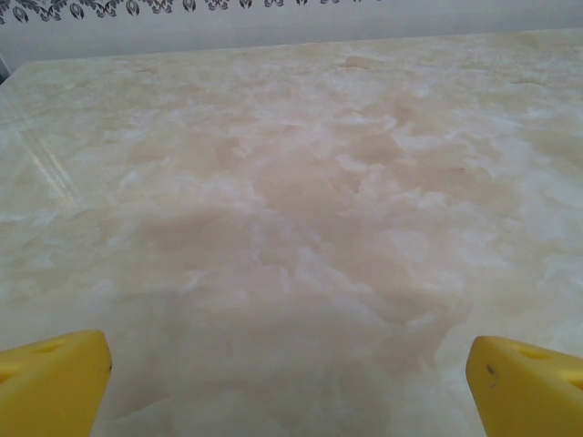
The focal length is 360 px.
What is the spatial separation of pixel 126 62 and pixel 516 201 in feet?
1.290

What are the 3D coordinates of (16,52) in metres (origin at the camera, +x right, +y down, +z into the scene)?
(-0.307, -0.193, 0.405)

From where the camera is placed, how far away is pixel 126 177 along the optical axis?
256 millimetres

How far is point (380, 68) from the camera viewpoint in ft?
1.149

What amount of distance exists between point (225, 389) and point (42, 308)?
4.33 inches

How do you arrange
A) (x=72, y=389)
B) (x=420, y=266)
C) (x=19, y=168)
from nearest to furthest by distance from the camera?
1. (x=72, y=389)
2. (x=420, y=266)
3. (x=19, y=168)

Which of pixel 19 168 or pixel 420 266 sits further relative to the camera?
pixel 19 168

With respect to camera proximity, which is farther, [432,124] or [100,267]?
[432,124]

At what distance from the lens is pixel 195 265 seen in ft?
0.659

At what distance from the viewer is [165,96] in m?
0.332

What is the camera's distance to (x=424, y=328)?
17.0 cm

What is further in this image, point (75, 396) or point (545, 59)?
point (545, 59)

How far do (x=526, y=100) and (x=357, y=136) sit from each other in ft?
0.509

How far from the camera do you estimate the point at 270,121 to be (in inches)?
11.64

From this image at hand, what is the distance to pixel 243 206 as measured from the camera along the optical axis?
0.231 metres

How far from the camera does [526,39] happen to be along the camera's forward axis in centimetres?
38.1

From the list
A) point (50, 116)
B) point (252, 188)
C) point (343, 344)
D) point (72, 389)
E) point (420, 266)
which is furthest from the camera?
point (50, 116)

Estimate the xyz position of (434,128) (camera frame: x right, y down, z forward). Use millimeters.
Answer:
(117, -72, 278)

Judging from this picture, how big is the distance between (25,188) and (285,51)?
27.9 cm

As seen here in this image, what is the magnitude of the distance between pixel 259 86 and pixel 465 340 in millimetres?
272

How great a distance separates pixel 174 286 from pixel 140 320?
2.4 centimetres

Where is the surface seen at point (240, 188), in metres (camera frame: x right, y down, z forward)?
(-0.030, -0.022, 0.242)

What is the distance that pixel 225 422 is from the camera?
0.146m
